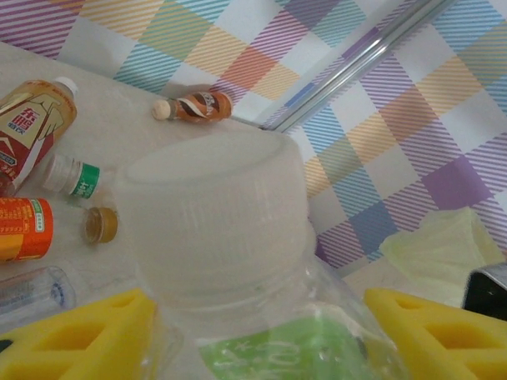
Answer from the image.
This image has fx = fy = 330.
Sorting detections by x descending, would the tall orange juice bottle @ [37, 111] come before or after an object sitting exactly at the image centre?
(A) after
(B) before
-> (A)
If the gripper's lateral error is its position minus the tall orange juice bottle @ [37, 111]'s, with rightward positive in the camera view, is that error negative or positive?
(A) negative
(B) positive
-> (B)
